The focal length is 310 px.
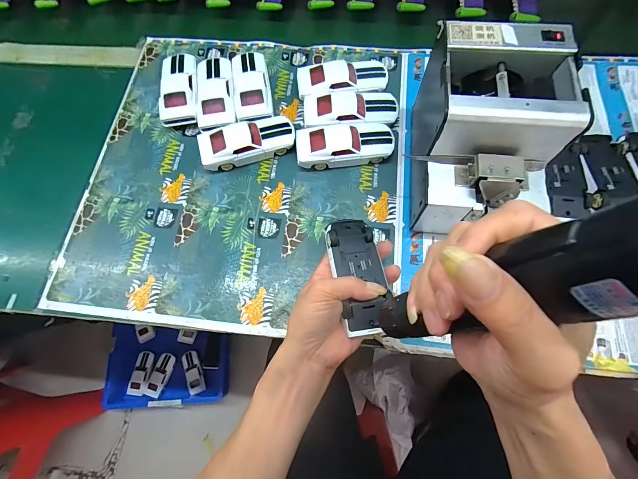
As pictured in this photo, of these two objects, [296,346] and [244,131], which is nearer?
[296,346]

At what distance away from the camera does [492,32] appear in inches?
12.05

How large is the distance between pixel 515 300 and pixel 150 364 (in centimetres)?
120.3

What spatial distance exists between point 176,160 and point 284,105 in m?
0.18

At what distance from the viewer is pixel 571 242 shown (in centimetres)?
11.2

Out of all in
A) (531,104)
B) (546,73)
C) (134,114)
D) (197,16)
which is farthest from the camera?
(197,16)

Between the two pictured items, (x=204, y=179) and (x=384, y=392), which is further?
(x=384, y=392)

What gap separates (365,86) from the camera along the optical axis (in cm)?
44.8

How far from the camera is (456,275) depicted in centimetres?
12.3

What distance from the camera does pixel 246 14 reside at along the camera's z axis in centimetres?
58.6

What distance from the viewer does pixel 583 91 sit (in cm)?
28.1

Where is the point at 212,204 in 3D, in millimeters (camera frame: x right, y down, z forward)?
(-144, -48, 420)

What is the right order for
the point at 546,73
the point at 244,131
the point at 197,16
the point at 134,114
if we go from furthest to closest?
1. the point at 197,16
2. the point at 134,114
3. the point at 244,131
4. the point at 546,73

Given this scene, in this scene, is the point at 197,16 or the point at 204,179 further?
the point at 197,16

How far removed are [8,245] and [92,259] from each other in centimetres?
12.6

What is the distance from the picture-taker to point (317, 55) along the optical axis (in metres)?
0.50

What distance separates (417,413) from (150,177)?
3.029ft

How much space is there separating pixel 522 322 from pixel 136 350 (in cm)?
121.0

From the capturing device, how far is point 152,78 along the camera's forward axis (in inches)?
19.56

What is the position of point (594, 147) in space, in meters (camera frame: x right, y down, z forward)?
(0.348, -0.115, 0.392)

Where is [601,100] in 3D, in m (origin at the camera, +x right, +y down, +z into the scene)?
(0.401, -0.197, 0.441)

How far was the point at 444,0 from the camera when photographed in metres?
0.54

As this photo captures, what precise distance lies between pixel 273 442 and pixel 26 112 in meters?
0.60
